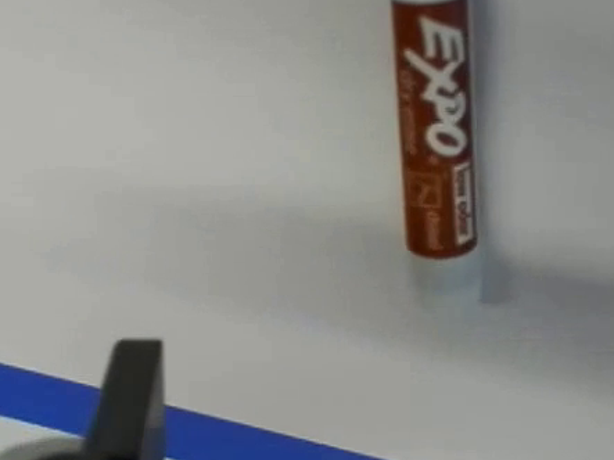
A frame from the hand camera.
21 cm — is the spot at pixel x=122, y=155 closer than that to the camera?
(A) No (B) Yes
A

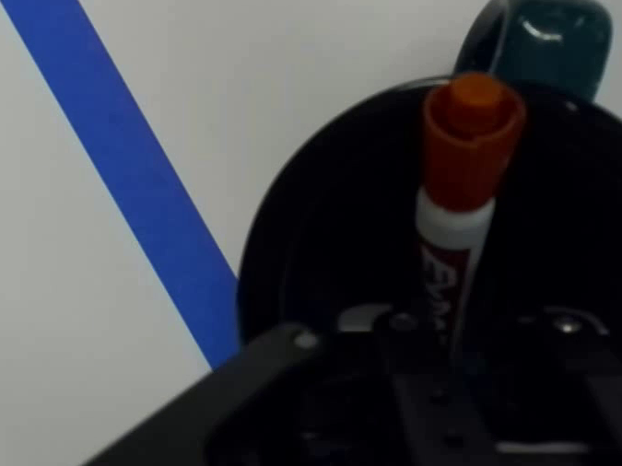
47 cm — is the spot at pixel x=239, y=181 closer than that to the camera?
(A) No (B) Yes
B

